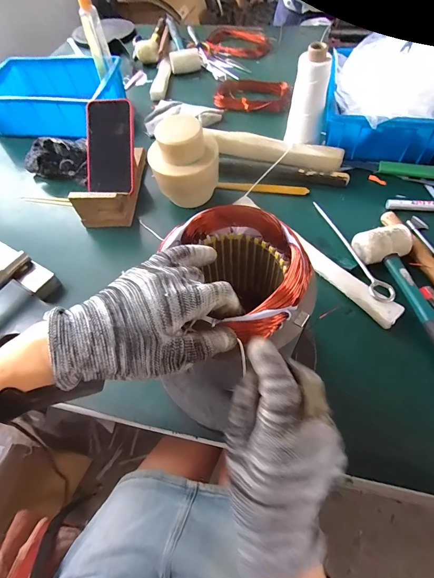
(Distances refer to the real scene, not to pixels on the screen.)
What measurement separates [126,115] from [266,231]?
0.398 metres

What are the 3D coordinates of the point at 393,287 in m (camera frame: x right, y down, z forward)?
(0.241, -0.003, 0.419)

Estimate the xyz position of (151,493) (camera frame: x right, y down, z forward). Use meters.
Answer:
(-0.100, 0.315, 0.474)

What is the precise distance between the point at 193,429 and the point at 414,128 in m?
0.578

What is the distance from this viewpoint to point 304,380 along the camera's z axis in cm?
19.2

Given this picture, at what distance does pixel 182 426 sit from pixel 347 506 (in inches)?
32.26

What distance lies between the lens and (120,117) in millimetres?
529

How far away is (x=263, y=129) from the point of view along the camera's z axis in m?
0.719

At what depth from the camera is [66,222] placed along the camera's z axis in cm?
53.5

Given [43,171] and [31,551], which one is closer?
[31,551]

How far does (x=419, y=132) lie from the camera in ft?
1.689

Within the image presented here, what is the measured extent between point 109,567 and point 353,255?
0.538 metres

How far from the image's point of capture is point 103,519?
0.474m

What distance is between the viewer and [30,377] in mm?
198

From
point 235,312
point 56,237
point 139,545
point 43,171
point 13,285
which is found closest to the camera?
point 235,312

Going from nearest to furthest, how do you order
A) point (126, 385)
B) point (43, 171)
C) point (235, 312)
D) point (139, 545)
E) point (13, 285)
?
point (235, 312) < point (126, 385) < point (139, 545) < point (13, 285) < point (43, 171)

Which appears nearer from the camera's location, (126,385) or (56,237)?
(126,385)

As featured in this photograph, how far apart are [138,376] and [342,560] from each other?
1.045 m

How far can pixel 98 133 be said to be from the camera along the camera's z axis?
1.767ft

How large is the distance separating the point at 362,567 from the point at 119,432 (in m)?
0.789

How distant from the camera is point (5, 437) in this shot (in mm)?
683

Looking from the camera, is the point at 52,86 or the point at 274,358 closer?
the point at 274,358

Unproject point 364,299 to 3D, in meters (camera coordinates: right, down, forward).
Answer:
(0.197, 0.014, 0.413)
